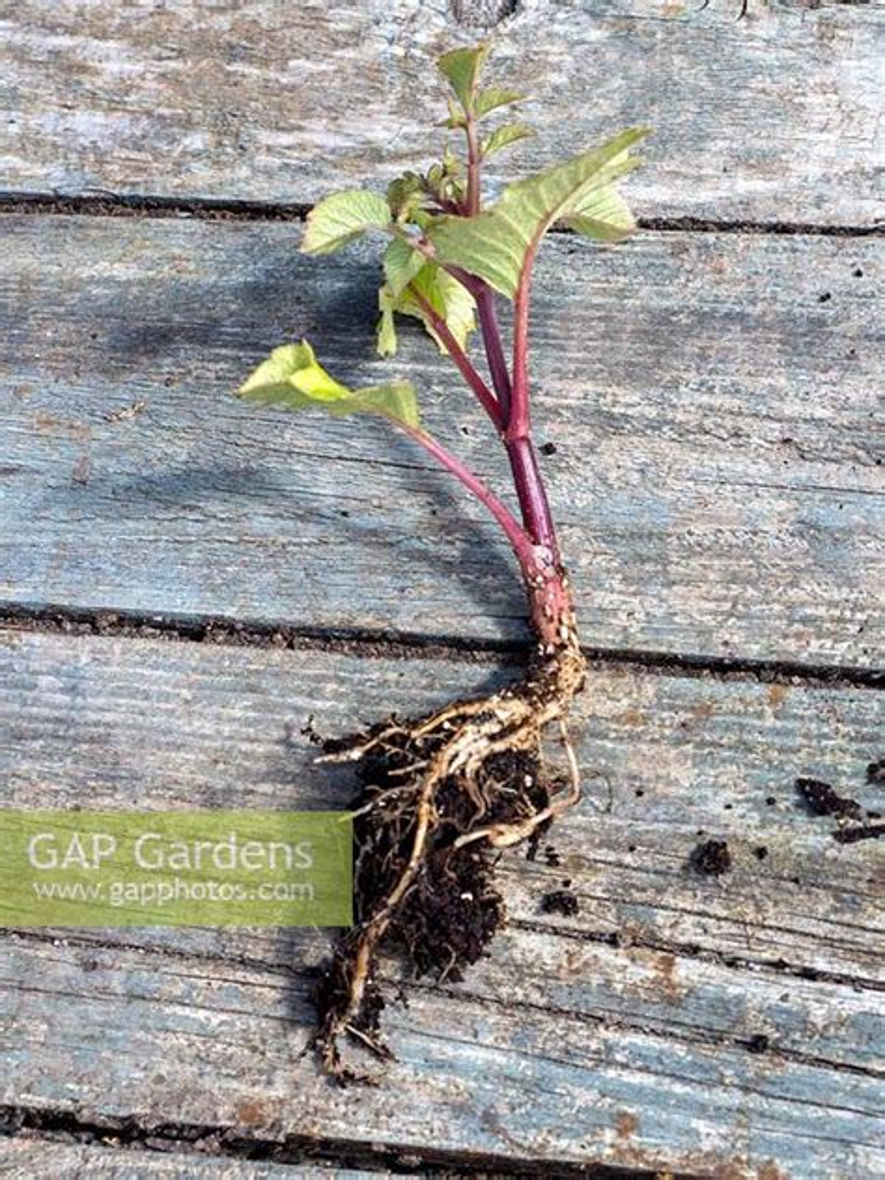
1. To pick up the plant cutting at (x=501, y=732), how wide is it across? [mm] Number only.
82
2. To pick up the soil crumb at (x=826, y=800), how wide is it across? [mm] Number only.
8
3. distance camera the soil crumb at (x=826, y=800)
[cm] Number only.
48.0
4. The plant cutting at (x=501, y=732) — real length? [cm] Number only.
23.7
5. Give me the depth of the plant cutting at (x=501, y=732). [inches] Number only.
18.9
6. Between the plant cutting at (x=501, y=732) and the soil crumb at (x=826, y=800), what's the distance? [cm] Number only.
7.8
